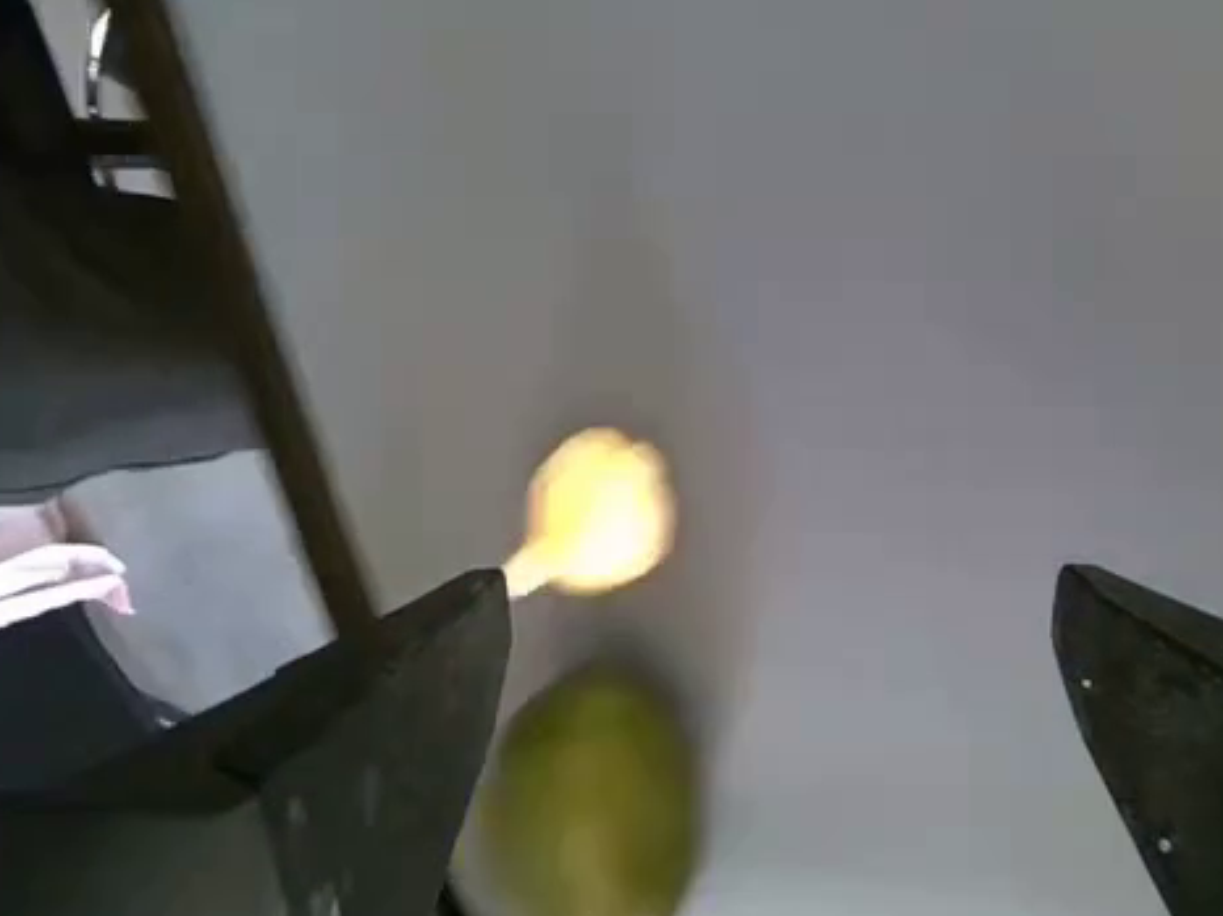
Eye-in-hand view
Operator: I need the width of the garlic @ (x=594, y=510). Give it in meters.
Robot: 0.039 m
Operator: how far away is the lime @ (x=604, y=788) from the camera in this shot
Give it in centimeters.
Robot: 21.2 cm
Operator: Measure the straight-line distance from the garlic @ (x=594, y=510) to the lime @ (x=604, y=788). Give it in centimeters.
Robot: 7.0 cm
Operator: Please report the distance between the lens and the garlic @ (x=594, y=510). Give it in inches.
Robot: 8.1 in
